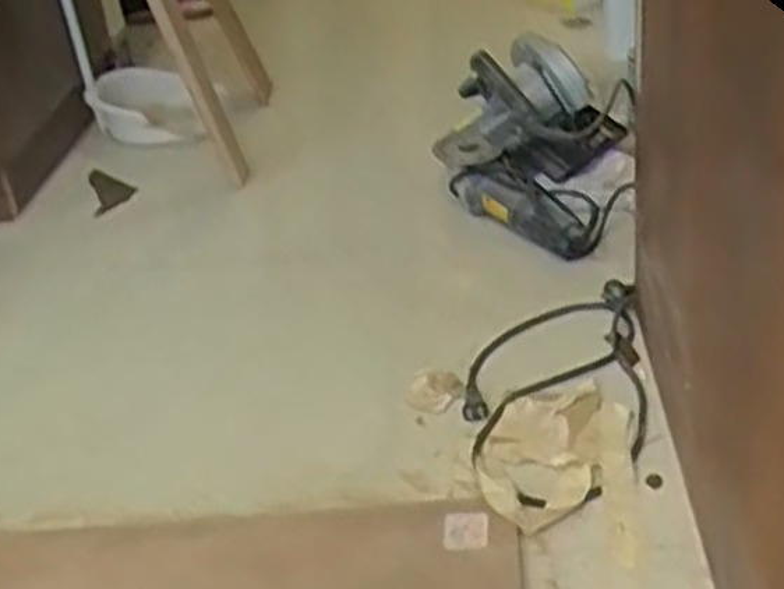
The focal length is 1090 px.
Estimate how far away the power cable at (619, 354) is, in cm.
116.1
